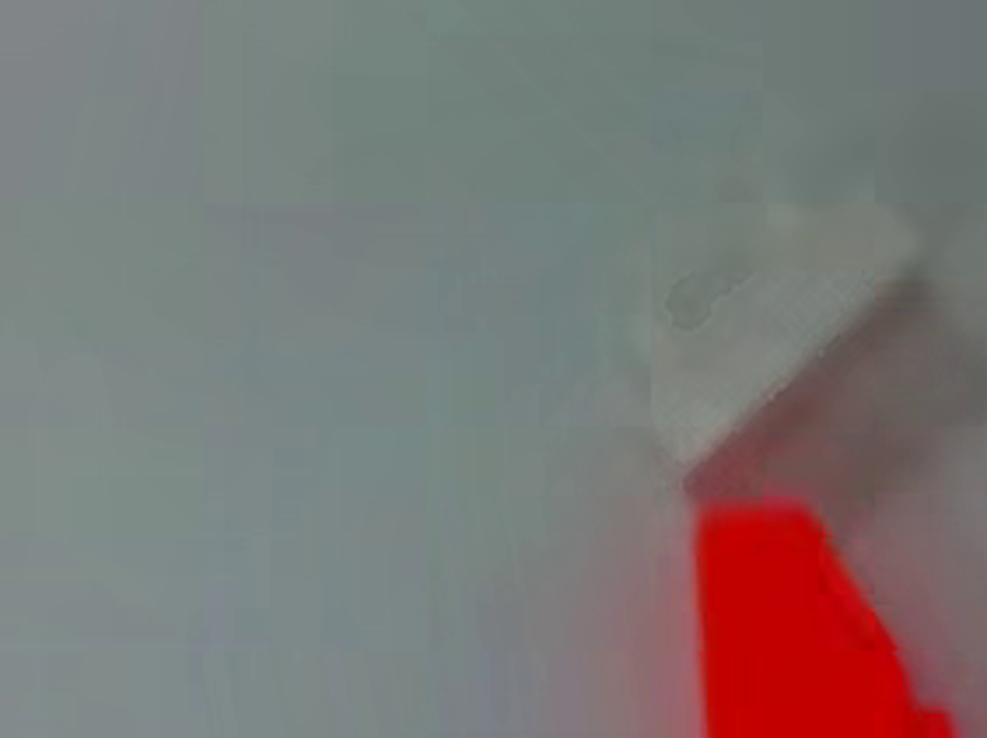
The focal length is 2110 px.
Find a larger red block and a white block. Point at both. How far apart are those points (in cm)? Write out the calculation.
Larger red block: pixel (810, 690), depth ≈ 20.5 cm
White block: pixel (775, 320), depth ≈ 21.1 cm
Gap in the image plane ≈ 3.6 cm
Depth gap = 21.1 - 20.5 = 0.6 cm
Total distance = √(gap in the image plane² + depth gap²) = √(3.6² + 0.6²) = 3.6 cm
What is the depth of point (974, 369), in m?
0.211
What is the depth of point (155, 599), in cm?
21.7
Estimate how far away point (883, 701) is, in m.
0.205
